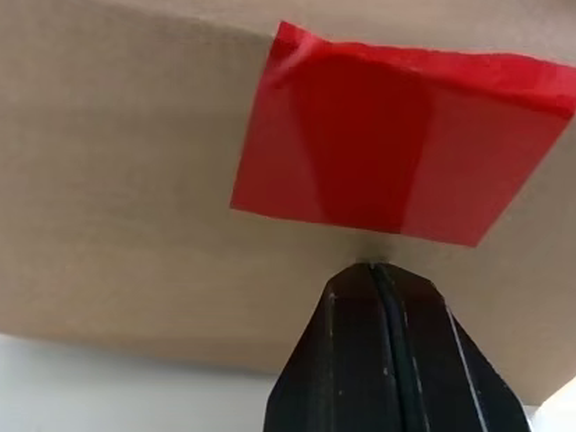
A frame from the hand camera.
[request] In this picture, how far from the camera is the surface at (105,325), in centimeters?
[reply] roughly 10.9 cm
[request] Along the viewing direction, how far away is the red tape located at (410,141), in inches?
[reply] roughly 2.9 in
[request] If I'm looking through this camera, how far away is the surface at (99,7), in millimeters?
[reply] roughly 64 mm
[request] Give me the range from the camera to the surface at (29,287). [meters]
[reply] roughly 0.101 m
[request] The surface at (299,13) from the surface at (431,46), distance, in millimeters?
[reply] roughly 17 mm
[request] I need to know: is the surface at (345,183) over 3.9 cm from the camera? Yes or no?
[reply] yes
